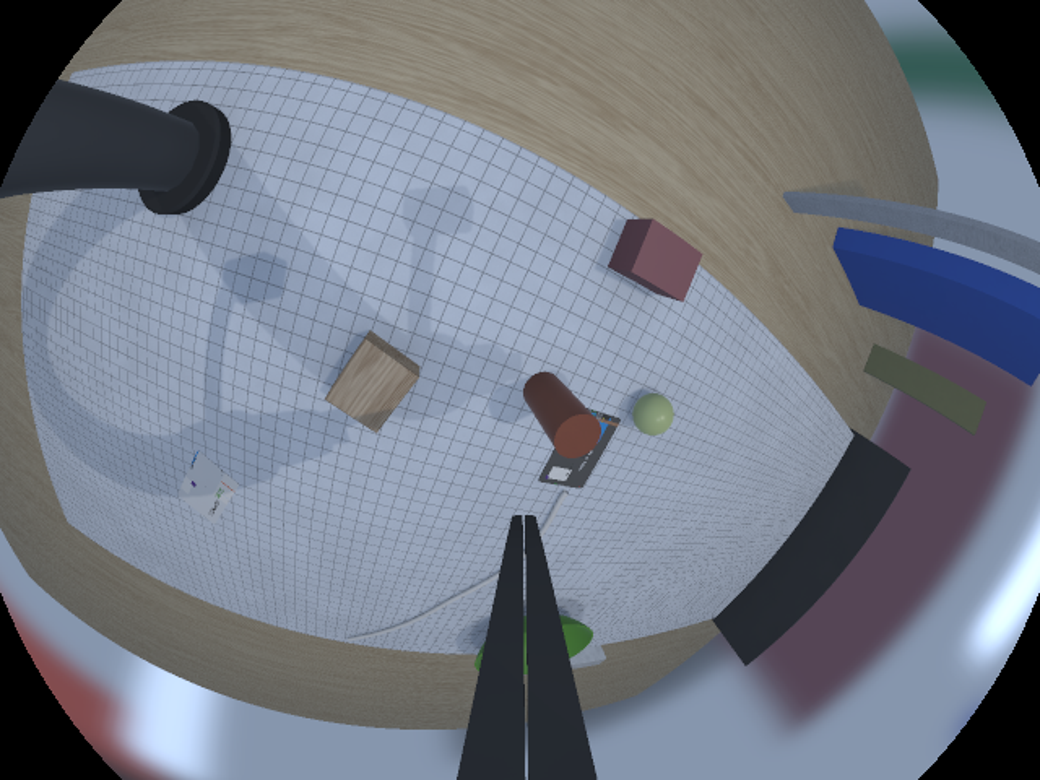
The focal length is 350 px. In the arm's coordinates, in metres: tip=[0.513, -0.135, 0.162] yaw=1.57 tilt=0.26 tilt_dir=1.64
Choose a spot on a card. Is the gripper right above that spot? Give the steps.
Card: at (580, 467)
Going straight down, the gripper lands at: (469, 373)
Gap right in the picture ≈ 0.100 m
Gap up in the picture ≈ -0.112 m
Picture right, in the arm's axes = (cos(yaw), sin(yaw)) = (cos(1.57), sin(1.57)) = (0.001, 1.000)
Picture up, in the arm's axes = (-sin(yaw), cos(yaw)) = (-1.000, 0.001)
Move = gap right × picture right + gap up × picture up = 0.100 × (0.001, 1.000) + (-0.112) × (-1.000, 0.001) = (0.112, 0.100) m
New position = tip + move = (0.513, -0.135) + (0.112, 0.100) = (0.625, -0.035) m
Distance to move = √(0.112² + 0.100²) = 0.150 m
Lined up (within 0.02 m)? 0.150 ≥ 0.02, so no
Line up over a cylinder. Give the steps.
Cylinder: at (561, 415)
Going straight down, the gripper lands at: (469, 373)
Gap right in the picture ≈ 0.050 m
Gap up in the picture ≈ -0.009 m
Picture right, in the arm's axes = (cos(yaw), sin(yaw)) = (cos(1.57), sin(1.57)) = (0.001, 1.000)
Picture up, in the arm's axes = (-sin(yaw), cos(yaw)) = (-1.000, 0.001)
Move = gap right × picture right + gap up × picture up = 0.050 × (0.001, 1.000) + (-0.009) × (-1.000, 0.001) = (0.009, 0.050) m
New position = tip + move = (0.513, -0.135) + (0.009, 0.050) = (0.522, -0.085) m
Distance to move = √(0.009² + 0.050²) = 0.051 m
Already lined up (within 0.02 m)? 0.051 ≥ 0.02, so no
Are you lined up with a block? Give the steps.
Block: at (372, 382)
Going straight down, the gripper lands at: (469, 373)
Gap right in the picture ≈ -0.070 m
Gap up in the picture ≈ 0.012 m, ignoring height (the point only appears below the landing spot because of the viewpoint)
Picture right, in the arm's axes = (cos(yaw), sin(yaw)) = (cos(1.57), sin(1.57)) = (0.001, 1.000)
Picture up, in the arm's axes = (-sin(yaw), cos(yaw)) = (-1.000, 0.001)
Move = gap right × picture right + gap up × picture up = -0.070 × (0.001, 1.000) + 0.012 × (-1.000, 0.001) = (-0.012, -0.070) m
New position = tip + move = (0.513, -0.135) + (-0.012, -0.070) = (0.501, -0.205) m
Distance to move = √((-0.012)² + (-0.070)²) = 0.071 m
Lined up (within 0.02 m)? 0.071 ≥ 0.02, so no
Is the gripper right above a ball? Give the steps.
Ball: at (652, 415)
Going straight down, the gripper lands at: (469, 373)
Gap right in the picture ≈ 0.151 m
Gap up in the picture ≈ -0.044 m
Picture right, in the arm's axes = (cos(yaw), sin(yaw)) = (cos(1.57), sin(1.57)) = (0.001, 1.000)
Picture up, in the arm's axes = (-sin(yaw), cos(yaw)) = (-1.000, 0.001)
Move = gap right × picture right + gap up × picture up = 0.151 × (0.001, 1.000) + (-0.044) × (-1.000, 0.001) = (0.044, 0.151) m
New position = tip + move = (0.513, -0.135) + (0.044, 0.151) = (0.557, 0.016) m
Distance to move = √(0.044² + 0.151²) = 0.157 m
Lined up (within 0.02 m)? 0.157 ≥ 0.02, so no
